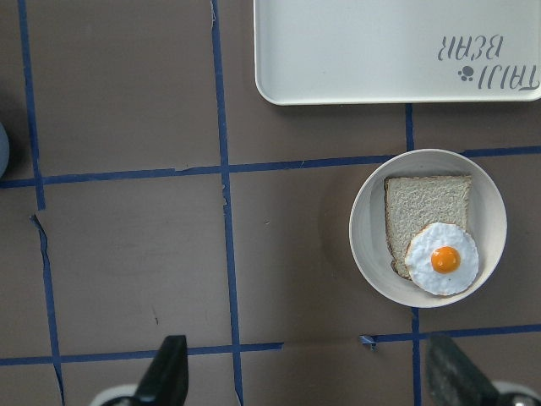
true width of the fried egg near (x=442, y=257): 9.4 cm.
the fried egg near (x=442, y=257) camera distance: 48.4 cm.
